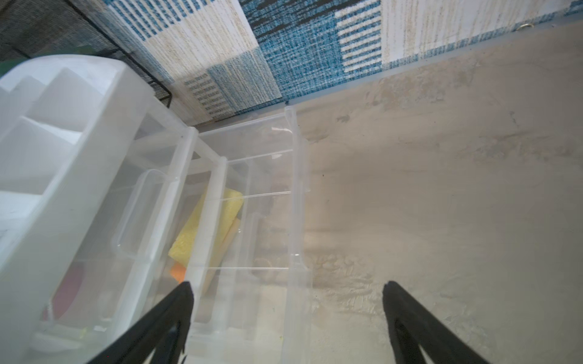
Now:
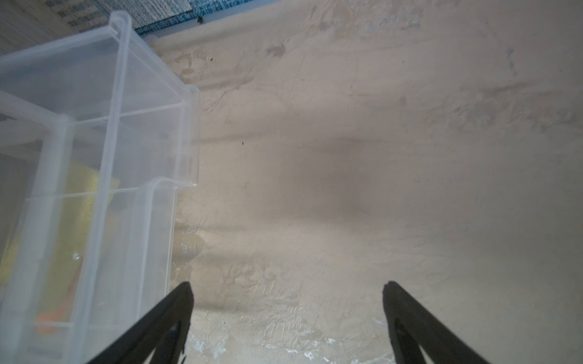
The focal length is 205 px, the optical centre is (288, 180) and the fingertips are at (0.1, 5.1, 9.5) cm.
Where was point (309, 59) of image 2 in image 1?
[367, 122]
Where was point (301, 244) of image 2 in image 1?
[371, 240]
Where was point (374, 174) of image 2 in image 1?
[420, 192]
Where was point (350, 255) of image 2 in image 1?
[409, 247]
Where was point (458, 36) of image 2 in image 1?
[472, 105]
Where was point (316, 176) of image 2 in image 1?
[378, 194]
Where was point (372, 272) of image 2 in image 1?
[428, 258]
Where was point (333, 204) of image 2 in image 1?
[392, 213]
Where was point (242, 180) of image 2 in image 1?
[324, 198]
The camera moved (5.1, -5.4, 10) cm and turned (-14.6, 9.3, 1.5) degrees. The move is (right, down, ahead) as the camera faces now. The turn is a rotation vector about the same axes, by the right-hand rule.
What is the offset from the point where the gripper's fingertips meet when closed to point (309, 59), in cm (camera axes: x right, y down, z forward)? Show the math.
Same point in image 1: (367, 122)
Lens distortion: small
With the camera's turn undone = (367, 122) rotated by (14.6, -9.3, -1.5) degrees = (335, 63)
Disparity in x = 335 − 309 = 26 px
Pixels from centre = 335 − 288 = 47 px
Depth = (focal length × move right − pixels from centre × move ahead) / disparity = (205 × 5.1 − 47 × 10) / 26 = (1045.5 − 470) / 26 = 575.5 / 26 = 22.1 cm
Right of the camera ≈ 2.3 cm
Down from the camera ≈ -12.2 cm
From the fingertips = (right, down, depth) − fingertips = (2.3, -12.2, 22.1) − (0.1, 5.1, 9.5) = (2.2, -17.3, 12.6) cm
Between the fingers? no
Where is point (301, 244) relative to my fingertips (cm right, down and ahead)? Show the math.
Same point in image 1: (371, 240)
Lens distortion: small
With the camera's turn undone = (371, 240) rotated by (14.6, -9.3, -1.5) degrees = (333, 183)
Disparity in y = 183 − 244 = -61 px
Pixels from centre = 183 − 180 = 3 px
Depth = (focal length × move down − pixels from centre × move ahead) / disparity = (205 × (-5.4) − 3 × 10) / (-61) = (-1107 − 30) / (-61) = -1137 / (-61) = 18.6 cm
Right of the camera ≈ 1.3 cm
Down from the camera ≈ 5.5 cm
From the fingertips = (right, down, depth) − fingertips = (1.3, 5.5, 18.6) − (0.1, 5.1, 9.5) = (1.2, 0.4, 9.1) cm
Between the fingers? no
